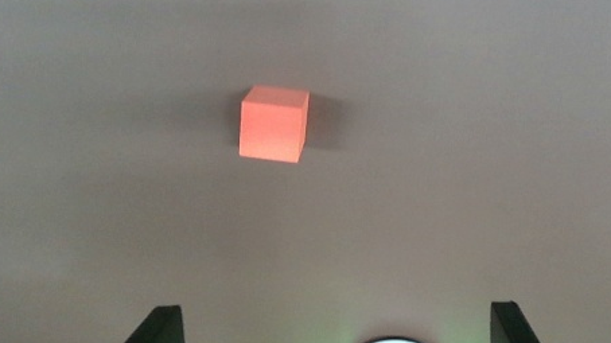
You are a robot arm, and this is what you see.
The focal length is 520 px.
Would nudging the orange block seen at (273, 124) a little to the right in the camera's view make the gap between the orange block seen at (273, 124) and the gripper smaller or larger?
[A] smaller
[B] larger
A
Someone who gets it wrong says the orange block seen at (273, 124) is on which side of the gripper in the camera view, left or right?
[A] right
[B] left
A
